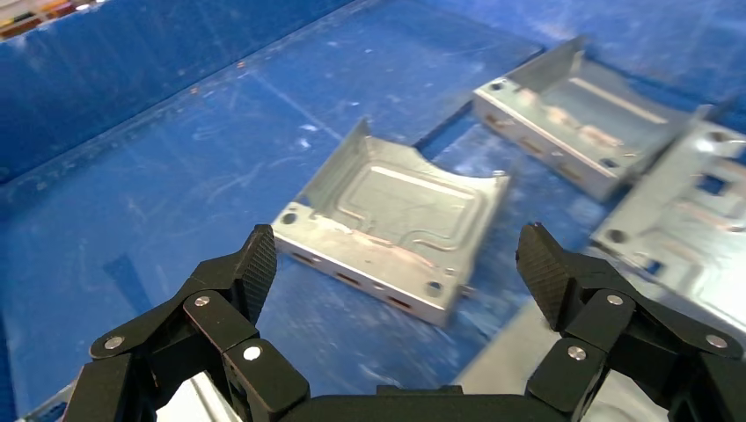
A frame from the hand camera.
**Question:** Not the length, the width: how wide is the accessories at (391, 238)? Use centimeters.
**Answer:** 11.0 centimeters

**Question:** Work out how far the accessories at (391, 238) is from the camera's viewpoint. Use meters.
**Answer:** 0.224 meters

